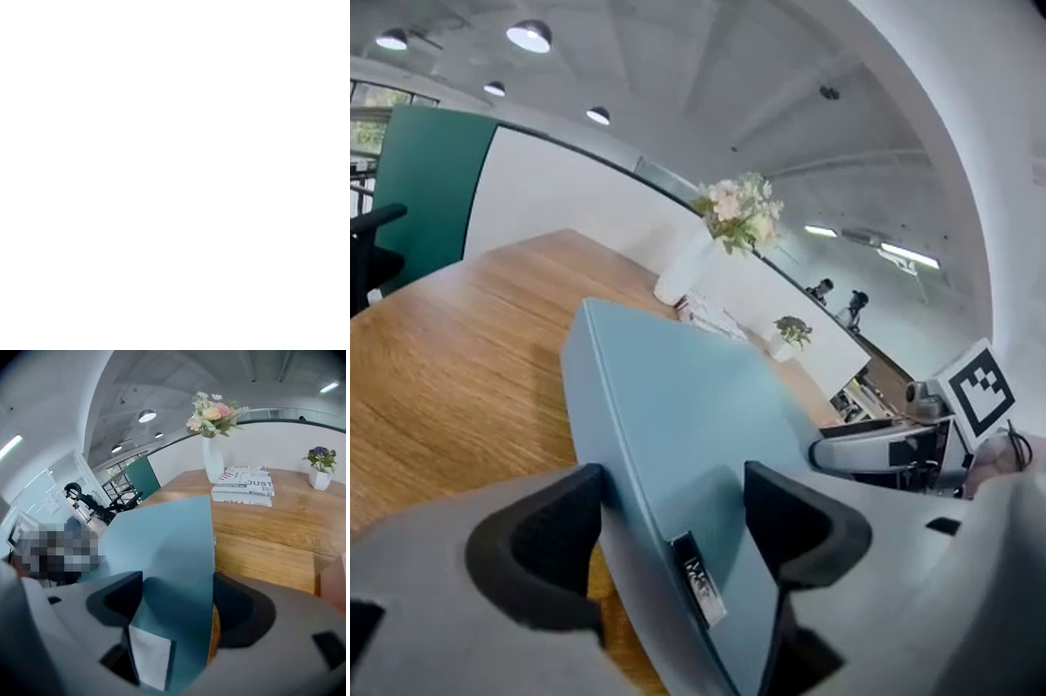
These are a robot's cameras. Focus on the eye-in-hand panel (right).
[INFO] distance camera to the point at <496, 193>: 44.7 centimeters
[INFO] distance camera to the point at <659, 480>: 7.6 centimeters
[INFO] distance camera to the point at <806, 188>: 433.7 centimeters
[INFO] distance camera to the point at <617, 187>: 53.4 centimeters
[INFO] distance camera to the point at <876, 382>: 388.7 centimeters
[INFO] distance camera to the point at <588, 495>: 6.5 centimeters
